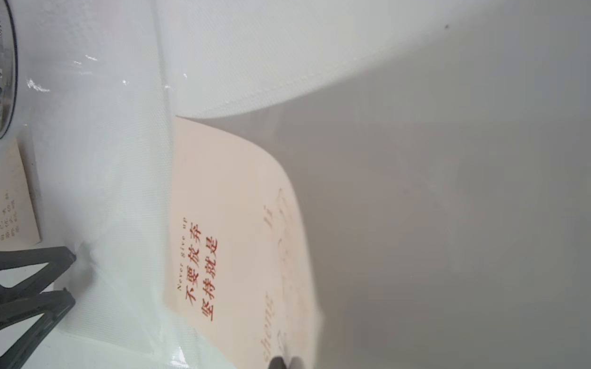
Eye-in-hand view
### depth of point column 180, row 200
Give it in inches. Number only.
6.4

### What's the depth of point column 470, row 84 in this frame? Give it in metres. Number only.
0.106

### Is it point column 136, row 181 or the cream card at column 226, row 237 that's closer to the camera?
cream card at column 226, row 237

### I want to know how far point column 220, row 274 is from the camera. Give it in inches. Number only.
5.7

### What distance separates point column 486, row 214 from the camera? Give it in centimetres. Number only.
10.5

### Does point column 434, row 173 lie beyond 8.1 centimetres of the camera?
Yes.

